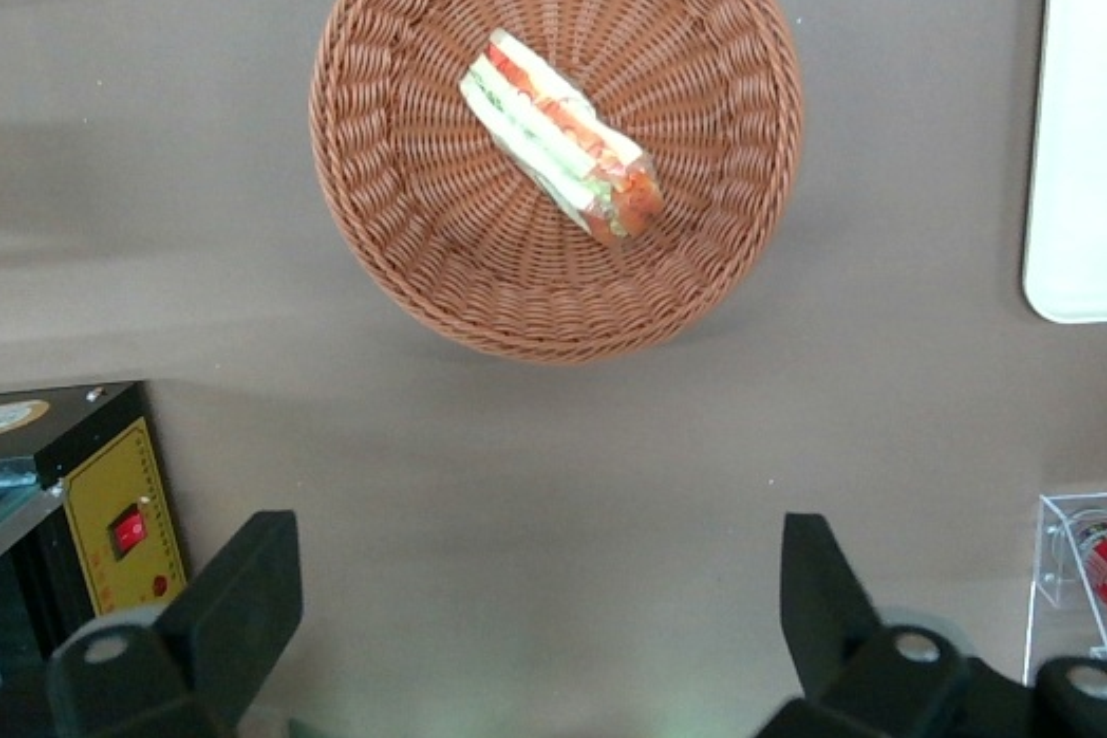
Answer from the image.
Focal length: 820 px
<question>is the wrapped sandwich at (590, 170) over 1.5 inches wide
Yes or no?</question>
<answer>Yes</answer>
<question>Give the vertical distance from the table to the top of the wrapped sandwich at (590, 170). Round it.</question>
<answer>5 inches</answer>
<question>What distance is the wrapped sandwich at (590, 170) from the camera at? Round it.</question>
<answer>17 inches</answer>
